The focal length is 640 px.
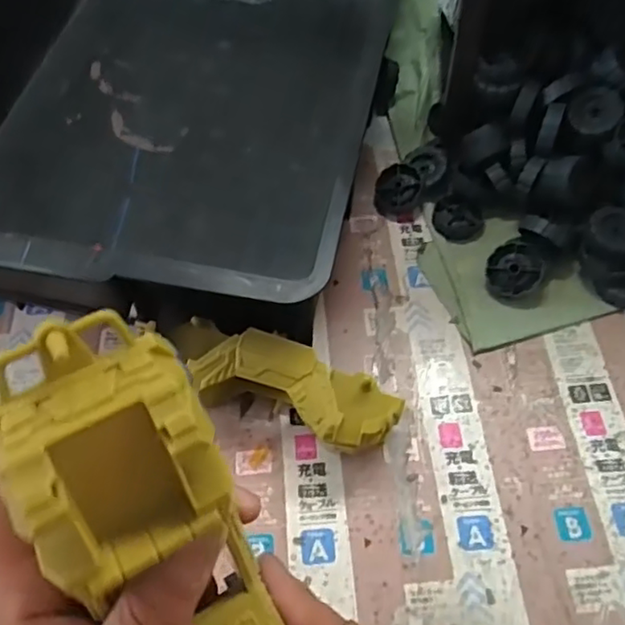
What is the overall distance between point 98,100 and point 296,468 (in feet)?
1.273

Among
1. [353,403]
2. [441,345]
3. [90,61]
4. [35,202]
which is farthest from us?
[90,61]

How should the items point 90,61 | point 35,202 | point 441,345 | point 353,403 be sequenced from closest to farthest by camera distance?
point 353,403
point 441,345
point 35,202
point 90,61

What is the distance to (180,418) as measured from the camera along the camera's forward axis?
0.541 ft

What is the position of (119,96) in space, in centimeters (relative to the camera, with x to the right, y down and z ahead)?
(-17.8, -19.8, 58.6)

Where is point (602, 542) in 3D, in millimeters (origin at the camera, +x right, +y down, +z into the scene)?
(173, 137, 380)

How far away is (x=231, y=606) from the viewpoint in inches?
8.60

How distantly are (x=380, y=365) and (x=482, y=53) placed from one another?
24.6 cm

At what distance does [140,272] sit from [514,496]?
0.265 meters

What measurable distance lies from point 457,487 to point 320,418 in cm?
10.3

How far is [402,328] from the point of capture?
1.513 ft

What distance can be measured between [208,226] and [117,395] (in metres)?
0.361

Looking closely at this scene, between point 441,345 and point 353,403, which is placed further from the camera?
point 441,345

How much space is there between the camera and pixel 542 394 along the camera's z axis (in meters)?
0.433

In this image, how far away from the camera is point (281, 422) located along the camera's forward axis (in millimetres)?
423

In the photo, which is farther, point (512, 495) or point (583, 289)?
point (583, 289)

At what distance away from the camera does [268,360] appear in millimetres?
385

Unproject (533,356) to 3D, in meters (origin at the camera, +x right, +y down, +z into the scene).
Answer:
(0.155, 0.031, 0.449)

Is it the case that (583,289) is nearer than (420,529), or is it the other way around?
(420,529)

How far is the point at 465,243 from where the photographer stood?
1.638 ft

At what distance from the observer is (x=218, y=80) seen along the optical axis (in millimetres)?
595

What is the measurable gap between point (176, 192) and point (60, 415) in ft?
1.279

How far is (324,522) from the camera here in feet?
1.277
